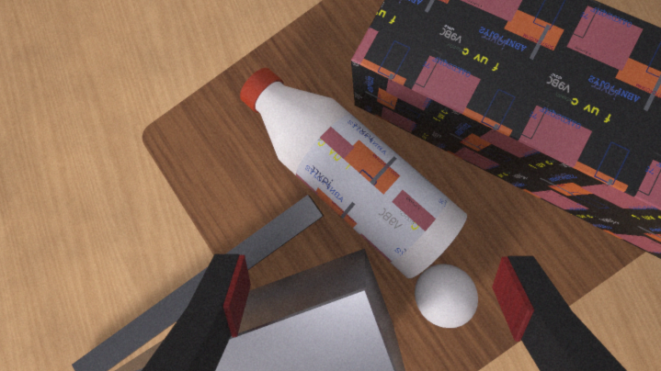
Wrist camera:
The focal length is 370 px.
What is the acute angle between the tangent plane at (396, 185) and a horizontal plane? Approx. 20°
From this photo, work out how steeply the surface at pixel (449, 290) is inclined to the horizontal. Approx. 20°
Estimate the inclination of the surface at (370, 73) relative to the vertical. Approx. 1°
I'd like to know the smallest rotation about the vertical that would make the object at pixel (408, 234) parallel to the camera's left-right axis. Approx. 42°
